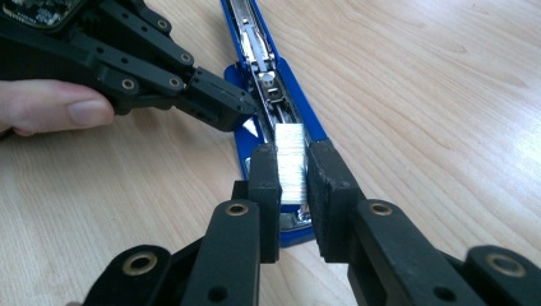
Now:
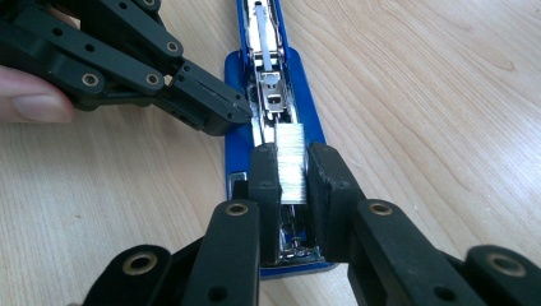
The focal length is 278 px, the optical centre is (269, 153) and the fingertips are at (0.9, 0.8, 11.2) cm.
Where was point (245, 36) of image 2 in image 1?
[240, 48]
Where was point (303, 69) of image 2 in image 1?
[291, 72]
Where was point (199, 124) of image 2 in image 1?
[214, 118]
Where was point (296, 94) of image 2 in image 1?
[290, 91]
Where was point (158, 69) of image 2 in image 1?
[178, 74]
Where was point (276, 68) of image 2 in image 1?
[270, 70]
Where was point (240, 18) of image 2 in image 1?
[233, 35]
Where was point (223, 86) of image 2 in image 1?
[230, 85]
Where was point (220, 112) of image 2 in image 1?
[230, 106]
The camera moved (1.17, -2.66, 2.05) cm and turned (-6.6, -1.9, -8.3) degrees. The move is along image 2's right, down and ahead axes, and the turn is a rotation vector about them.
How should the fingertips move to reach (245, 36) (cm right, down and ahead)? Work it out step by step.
In image 1: (240, 48)
Lens distortion: small
With the camera's turn undone = (240, 48) rotated by (6.6, 1.9, 8.3) degrees = (267, 7)
Disparity in y = 7 − 36 = -29 px
Pixels from centre = 7 − 153 = -146 px
Depth = (focal length × move down − pixels from centre × move ahead) ÷ disparity = (278 × (-2.66) − (-146) × 2.05) ÷ (-29) = (-739.48 − (-299.3)) ÷ (-29) = -440.18 ÷ (-29) = 15.2 cm
Right of the camera = (x − centre x) × depth ÷ focal length = (245 − 269) × 15.2 ÷ 278 = -1.3 cm
Down from the camera = (y − centre y) × depth ÷ focal length = (36 − 153) × 15.2 ÷ 278 = -6.4 cm
Offset = (right, down, depth) − fingertips = (-1.3, -6.4, 15.2) − (0.9, 0.8, 11.2) = (-2.2, -7.2, 4.0) cm
Is that point where the fingertips would close? no
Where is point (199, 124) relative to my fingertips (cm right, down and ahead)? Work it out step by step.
In image 1: (214, 118)
Lens distortion: small
With the camera's turn undone = (214, 118) rotated by (6.6, 1.9, 8.3) degrees = (230, 78)
Disparity in y = 78 − 124 = -46 px
Pixels from centre = 78 − 153 = -75 px
Depth = (focal length × move down − pixels from centre × move ahead) ÷ disparity = (278 × (-2.66) − (-75) × 2.05) ÷ (-46) = (-739.48 − (-153.75)) ÷ (-46) = -585.73 ÷ (-46) = 12.7 cm
Right of the camera = (x − centre x) × depth ÷ focal length = (199 − 269) × 12.7 ÷ 278 = -3.2 cm
Down from the camera = (y − centre y) × depth ÷ focal length = (124 − 153) × 12.7 ÷ 278 = -1.3 cm
Offset = (right, down, depth) − fingertips = (-3.2, -1.3, 12.7) − (0.9, 0.8, 11.2) = (-4.1, -2.1, 1.5) cm
Is that point where the fingertips would close? no
